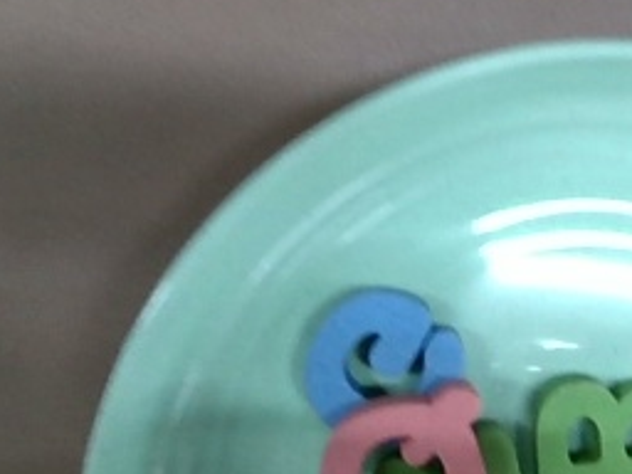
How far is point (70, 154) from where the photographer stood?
0.202 meters

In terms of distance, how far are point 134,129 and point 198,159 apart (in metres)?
0.014

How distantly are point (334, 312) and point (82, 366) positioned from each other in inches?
2.12

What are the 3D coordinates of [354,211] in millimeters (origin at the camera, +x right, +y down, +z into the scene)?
(8, -5, 186)

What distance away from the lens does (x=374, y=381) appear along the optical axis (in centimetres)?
19.2

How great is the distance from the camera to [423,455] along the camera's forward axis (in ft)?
0.610

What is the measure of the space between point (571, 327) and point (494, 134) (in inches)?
1.71

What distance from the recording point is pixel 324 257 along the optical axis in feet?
0.619

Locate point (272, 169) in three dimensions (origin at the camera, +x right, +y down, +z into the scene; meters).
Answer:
(-0.007, -0.012, 0.172)

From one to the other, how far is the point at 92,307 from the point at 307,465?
2.13 inches

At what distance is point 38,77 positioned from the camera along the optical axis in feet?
0.660

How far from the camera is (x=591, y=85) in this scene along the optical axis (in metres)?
0.175

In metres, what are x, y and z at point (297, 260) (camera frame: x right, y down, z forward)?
(-0.003, 0.004, 0.187)

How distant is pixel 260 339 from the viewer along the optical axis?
19.1 centimetres

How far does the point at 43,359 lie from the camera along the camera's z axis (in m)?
0.205

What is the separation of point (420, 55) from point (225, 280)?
0.200ft

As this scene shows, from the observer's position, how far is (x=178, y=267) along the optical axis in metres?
0.174

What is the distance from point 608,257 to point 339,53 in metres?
0.069
